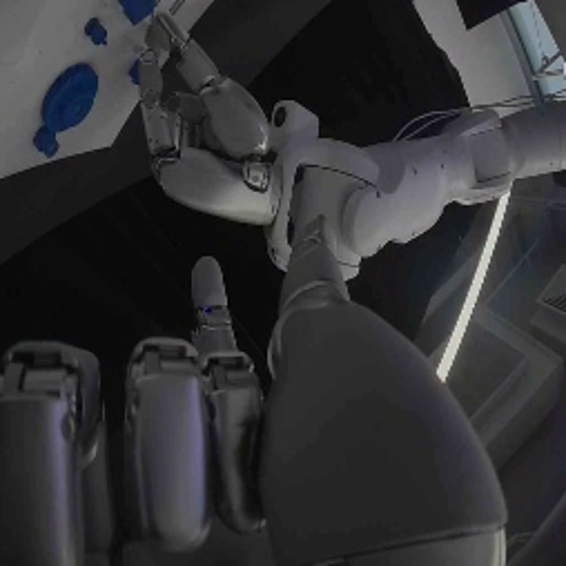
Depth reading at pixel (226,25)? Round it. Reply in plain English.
Maybe 39 cm.
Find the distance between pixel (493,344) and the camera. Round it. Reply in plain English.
Roughly 212 cm.
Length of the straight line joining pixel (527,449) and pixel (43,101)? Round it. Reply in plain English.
Close to 264 cm.
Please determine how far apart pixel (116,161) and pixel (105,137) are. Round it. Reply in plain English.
I'd say 10 cm.
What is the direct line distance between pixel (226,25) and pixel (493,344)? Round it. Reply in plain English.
Roughly 261 cm.
